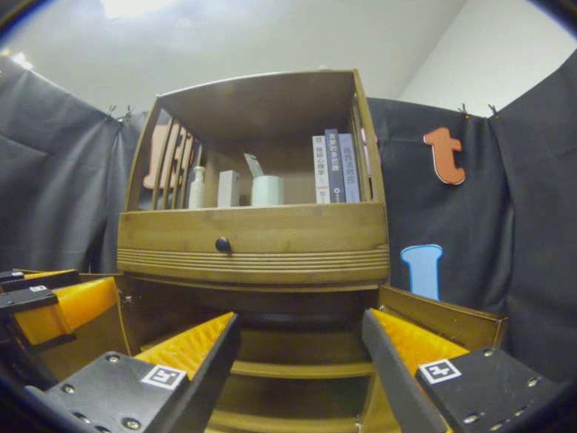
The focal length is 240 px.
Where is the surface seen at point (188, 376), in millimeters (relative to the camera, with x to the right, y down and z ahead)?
(-40, 71, 68)

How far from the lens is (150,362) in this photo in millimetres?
70

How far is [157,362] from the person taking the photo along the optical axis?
0.235 ft

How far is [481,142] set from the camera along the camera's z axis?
0.66m

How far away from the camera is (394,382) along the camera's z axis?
0.07 metres

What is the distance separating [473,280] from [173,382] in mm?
841

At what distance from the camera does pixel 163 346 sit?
86 mm

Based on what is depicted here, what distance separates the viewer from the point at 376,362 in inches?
3.89

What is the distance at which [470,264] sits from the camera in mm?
590

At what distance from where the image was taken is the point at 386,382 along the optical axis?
7.8 centimetres

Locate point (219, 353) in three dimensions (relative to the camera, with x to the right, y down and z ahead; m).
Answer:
(-0.034, 0.074, 0.094)

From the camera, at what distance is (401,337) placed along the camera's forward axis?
0.315ft

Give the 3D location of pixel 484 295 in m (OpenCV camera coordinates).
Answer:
(0.658, 0.307, 0.564)
